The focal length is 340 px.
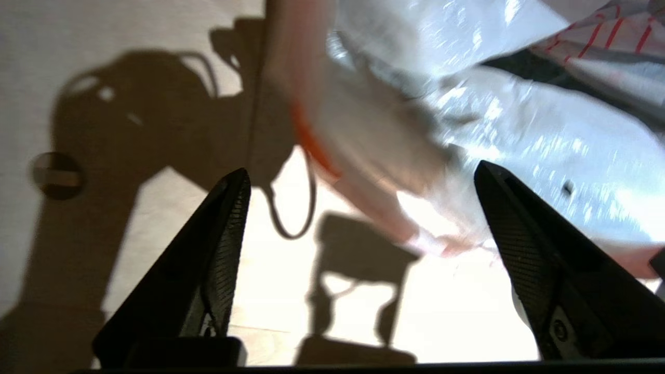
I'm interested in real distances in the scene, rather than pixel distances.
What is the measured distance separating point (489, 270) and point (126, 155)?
1.677ft

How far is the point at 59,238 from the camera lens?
16.41 inches

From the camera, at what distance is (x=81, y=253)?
424mm

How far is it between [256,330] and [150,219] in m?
0.21

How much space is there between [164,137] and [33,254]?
0.23 meters

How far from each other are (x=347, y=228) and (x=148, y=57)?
1.007 feet

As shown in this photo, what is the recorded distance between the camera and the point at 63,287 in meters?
0.43

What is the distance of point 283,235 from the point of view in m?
0.44

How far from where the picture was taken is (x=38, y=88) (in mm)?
370

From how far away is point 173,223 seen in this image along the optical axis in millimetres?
423

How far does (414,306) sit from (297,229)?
210mm

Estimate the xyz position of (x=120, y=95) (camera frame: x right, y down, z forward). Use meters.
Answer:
(-0.237, -0.107, 0.380)

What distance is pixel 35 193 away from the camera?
1.311ft

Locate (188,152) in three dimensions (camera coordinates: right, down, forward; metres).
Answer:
(-0.169, -0.045, 0.402)

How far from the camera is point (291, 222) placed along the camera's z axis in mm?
435

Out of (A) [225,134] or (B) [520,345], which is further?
(B) [520,345]

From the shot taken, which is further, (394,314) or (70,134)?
(394,314)

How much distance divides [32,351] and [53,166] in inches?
10.41

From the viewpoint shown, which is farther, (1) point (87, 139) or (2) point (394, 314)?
(2) point (394, 314)

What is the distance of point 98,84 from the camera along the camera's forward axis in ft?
1.23

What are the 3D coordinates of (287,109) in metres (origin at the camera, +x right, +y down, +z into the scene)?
(-0.051, -0.095, 0.398)
